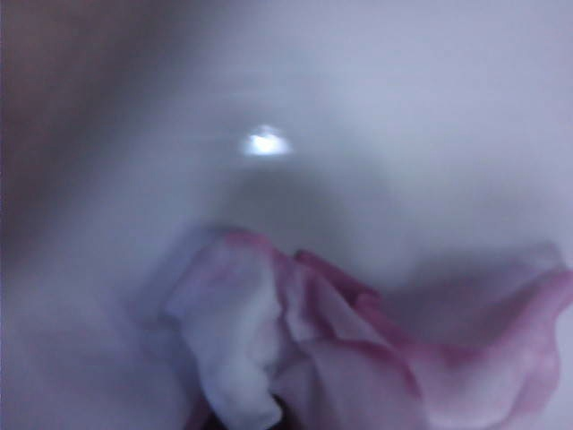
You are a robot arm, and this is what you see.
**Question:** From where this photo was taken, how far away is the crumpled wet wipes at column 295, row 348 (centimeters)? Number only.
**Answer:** 10.3

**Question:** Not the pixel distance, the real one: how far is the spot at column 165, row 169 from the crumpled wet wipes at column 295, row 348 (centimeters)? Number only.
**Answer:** 5.8

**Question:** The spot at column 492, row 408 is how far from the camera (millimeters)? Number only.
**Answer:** 108

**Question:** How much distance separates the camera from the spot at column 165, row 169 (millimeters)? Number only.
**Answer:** 108

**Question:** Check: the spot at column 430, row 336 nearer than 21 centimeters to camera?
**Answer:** yes

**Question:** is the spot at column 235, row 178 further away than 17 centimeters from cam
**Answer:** no

